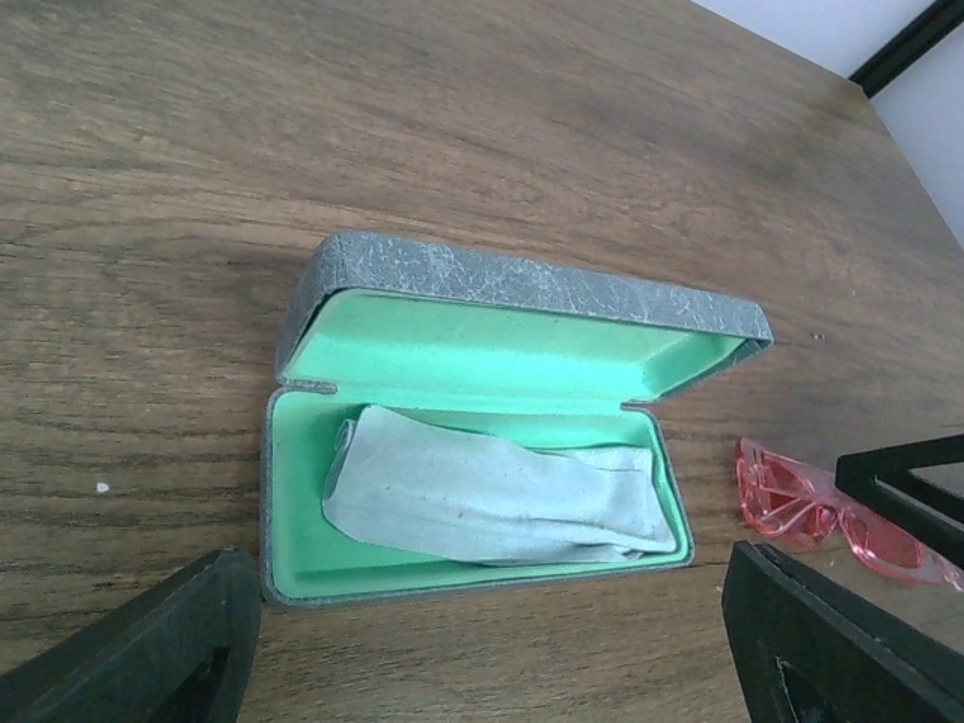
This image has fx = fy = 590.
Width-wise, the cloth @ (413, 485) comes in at 4.3 centimeters.
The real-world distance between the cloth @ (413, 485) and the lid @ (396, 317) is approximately 5.7 centimeters.
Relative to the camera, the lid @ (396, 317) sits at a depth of 18.2 centimeters.
